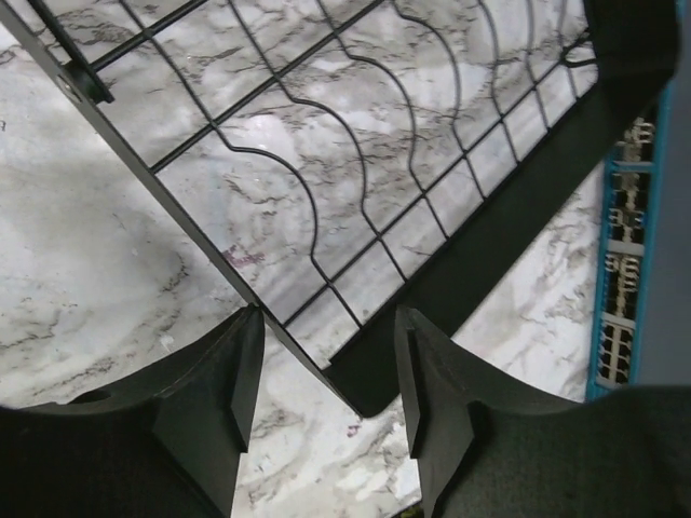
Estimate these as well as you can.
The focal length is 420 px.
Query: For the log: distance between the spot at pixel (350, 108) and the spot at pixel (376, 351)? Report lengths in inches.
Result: 5.2 in
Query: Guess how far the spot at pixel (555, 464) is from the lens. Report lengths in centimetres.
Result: 4.7 cm
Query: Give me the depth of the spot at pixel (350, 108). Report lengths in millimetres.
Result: 224 mm
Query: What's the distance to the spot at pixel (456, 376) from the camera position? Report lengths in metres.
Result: 0.085 m
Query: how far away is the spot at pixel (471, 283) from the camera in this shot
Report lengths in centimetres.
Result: 22.4 cm
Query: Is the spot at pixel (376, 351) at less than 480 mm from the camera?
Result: Yep
